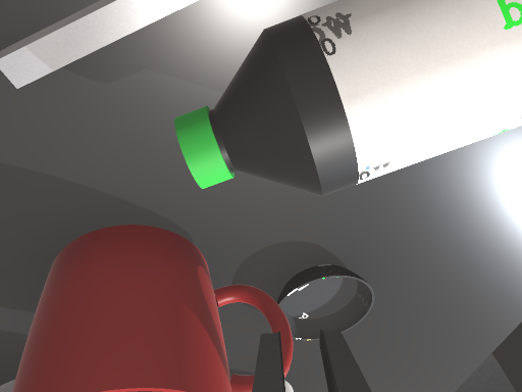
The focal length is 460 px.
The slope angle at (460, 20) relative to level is 48°.
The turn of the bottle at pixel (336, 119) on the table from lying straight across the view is 17°.
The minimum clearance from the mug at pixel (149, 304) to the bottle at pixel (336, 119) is 0.058 m.
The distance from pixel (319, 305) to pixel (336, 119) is 0.196 m.
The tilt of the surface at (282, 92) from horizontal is 56°.
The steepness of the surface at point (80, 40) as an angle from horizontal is 0°.
